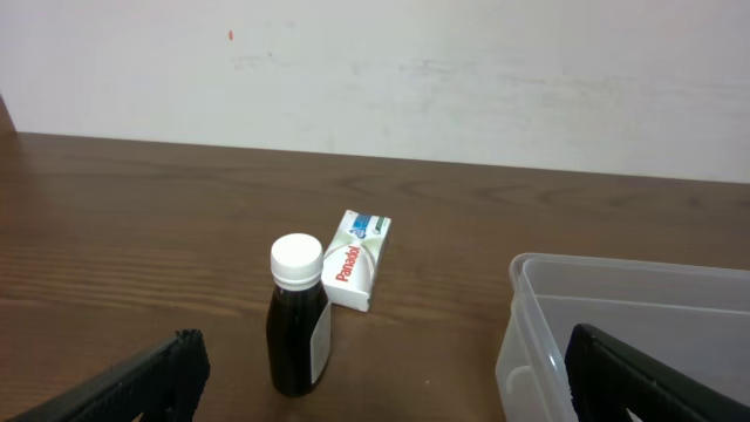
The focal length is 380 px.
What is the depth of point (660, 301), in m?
0.264
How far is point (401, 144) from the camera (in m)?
0.607
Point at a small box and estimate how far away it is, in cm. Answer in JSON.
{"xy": [358, 244], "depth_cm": 36.8}
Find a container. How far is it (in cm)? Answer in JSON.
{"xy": [673, 308], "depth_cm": 26.7}
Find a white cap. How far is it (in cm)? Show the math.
Pixel: (298, 247)
Edges: (297, 233), (297, 290)
Size in pixels = 290 − 233 = 57 px
Real size ≈ 3.4 cm
Distance from the camera = focal length × real size ÷ size in pixels = 380 × 3.4 ÷ 57 = 22.7 cm
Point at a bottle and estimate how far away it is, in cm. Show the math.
Pixel: (298, 322)
Edges: (268, 314), (329, 314)
Size in pixels = 329 − 268 = 61 px
Real size ≈ 3.9 cm
Distance from the camera = focal length × real size ÷ size in pixels = 380 × 3.9 ÷ 61 = 24.3 cm
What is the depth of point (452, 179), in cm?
57.3
